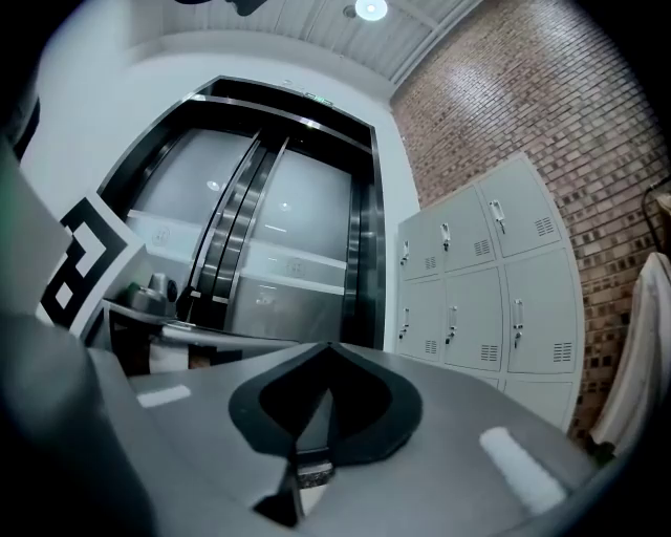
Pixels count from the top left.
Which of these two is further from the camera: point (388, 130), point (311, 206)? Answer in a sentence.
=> Of point (388, 130) and point (311, 206), the one with the larger depth is point (388, 130).
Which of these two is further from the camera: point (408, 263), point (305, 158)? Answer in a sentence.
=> Of point (408, 263) and point (305, 158), the one with the larger depth is point (305, 158).
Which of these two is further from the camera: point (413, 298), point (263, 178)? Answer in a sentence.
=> Of point (413, 298) and point (263, 178), the one with the larger depth is point (263, 178).
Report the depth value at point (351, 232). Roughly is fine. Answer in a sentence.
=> Point (351, 232) has a depth from the camera of 124 cm.
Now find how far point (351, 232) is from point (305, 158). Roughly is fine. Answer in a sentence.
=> Between point (305, 158) and point (351, 232), the distance is 81 cm.
